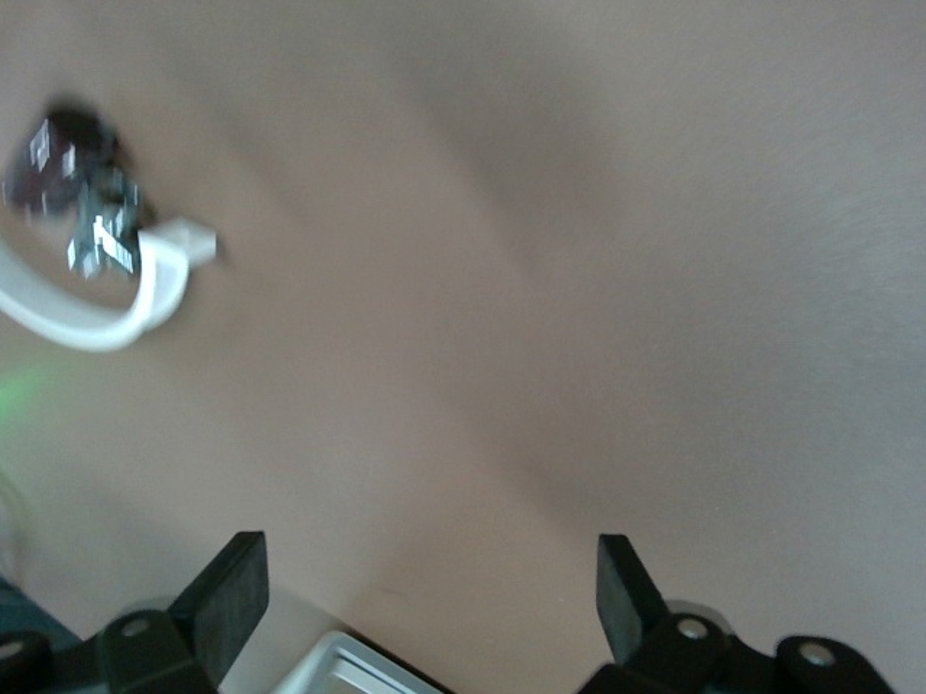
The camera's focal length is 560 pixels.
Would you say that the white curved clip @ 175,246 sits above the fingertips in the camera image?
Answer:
yes
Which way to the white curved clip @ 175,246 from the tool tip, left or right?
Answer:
left
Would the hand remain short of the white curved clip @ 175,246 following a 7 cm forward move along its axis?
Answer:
yes
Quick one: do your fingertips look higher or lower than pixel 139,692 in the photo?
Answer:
higher
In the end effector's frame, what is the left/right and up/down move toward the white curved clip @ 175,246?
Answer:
12.7 cm to the left, 10.4 cm up
